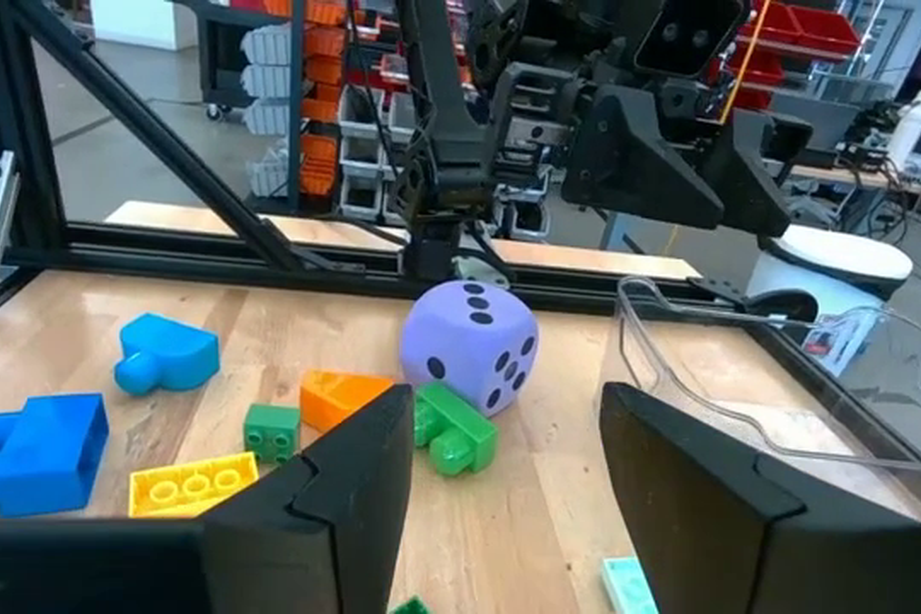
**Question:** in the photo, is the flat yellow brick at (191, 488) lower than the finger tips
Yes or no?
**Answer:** Yes.

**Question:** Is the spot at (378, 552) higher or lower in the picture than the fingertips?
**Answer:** Lower.

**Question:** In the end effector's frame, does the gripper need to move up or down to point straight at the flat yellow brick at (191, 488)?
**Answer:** down

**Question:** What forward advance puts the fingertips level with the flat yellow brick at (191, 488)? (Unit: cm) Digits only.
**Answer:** 14.9

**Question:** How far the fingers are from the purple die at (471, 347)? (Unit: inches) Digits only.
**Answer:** 10.6

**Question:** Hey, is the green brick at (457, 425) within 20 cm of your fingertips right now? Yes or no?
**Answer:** No.

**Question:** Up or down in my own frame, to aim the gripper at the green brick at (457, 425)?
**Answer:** down

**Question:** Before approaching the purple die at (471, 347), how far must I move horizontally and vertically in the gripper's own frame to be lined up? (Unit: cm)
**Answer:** right: 0.1, then down: 10.1

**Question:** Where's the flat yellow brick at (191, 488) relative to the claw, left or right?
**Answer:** left

